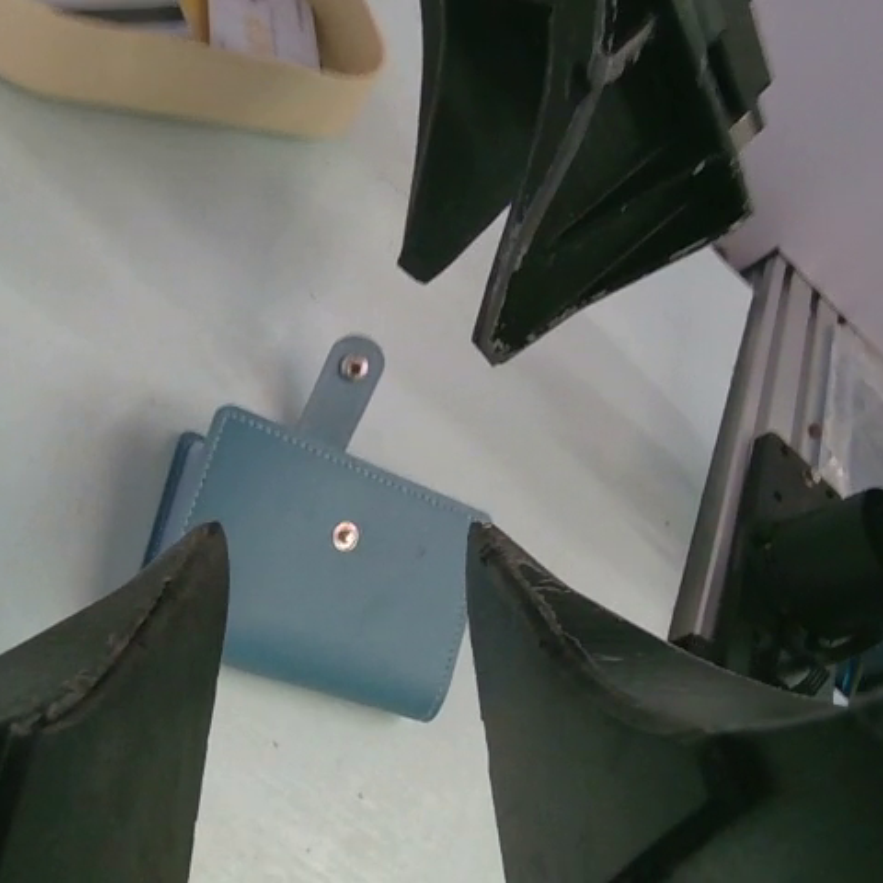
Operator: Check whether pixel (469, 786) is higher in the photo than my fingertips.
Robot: No
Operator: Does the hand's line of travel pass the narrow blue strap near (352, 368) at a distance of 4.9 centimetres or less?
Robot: No
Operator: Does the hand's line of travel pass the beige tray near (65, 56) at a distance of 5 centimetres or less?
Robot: No
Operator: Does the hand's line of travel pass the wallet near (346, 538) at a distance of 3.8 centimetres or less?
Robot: No
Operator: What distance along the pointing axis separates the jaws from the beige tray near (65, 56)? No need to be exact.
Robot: About 9 inches
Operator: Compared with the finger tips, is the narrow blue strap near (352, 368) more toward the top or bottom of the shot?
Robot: Top
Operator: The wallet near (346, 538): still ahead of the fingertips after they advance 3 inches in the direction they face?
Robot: No
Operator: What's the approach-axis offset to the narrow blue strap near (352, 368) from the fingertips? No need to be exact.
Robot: About 5 inches
